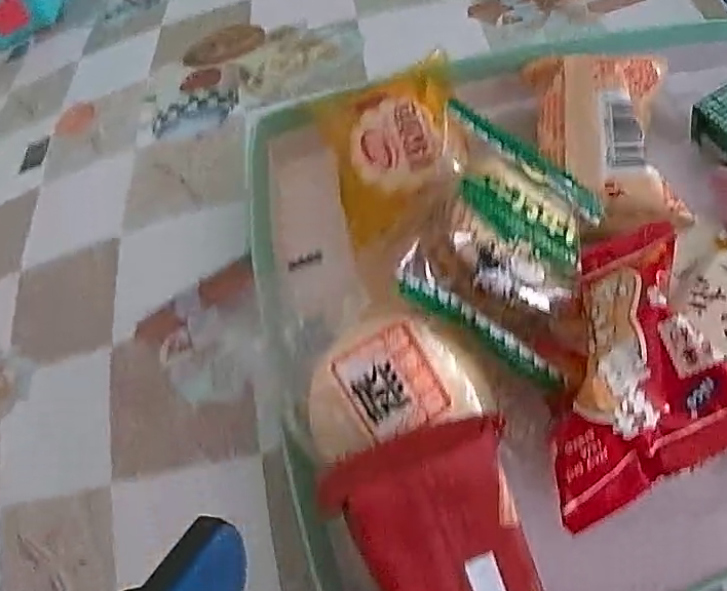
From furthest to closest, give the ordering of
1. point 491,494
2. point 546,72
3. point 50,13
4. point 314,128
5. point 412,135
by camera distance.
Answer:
point 50,13, point 314,128, point 546,72, point 412,135, point 491,494

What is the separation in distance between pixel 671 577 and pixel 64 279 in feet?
0.964

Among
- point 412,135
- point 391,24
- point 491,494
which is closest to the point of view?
point 491,494

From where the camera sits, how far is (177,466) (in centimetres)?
22.9

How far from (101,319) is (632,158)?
233 millimetres

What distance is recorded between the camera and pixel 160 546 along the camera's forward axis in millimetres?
214

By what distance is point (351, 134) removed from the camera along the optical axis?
230mm

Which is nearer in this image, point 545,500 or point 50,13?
point 545,500

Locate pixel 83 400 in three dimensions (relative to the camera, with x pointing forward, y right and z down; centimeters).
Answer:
(25.4, -12.4, 4.3)

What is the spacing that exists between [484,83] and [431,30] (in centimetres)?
7.7

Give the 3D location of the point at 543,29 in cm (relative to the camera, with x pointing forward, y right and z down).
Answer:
(31.8, 9.3, -14.9)

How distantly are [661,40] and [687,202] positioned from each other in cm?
9.4

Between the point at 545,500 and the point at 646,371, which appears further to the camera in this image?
the point at 545,500

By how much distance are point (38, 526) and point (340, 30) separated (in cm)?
29.9

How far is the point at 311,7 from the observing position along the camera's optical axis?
36.8cm

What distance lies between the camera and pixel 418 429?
0.552 ft

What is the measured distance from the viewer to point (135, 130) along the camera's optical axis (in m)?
0.340

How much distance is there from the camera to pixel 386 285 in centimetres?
17.8

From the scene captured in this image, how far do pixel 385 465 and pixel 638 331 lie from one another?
78mm

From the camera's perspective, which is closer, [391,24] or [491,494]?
[491,494]

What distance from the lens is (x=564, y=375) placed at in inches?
7.03

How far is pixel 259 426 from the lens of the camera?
231 millimetres

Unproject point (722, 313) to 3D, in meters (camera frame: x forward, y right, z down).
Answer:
(0.190, 0.121, 0.005)
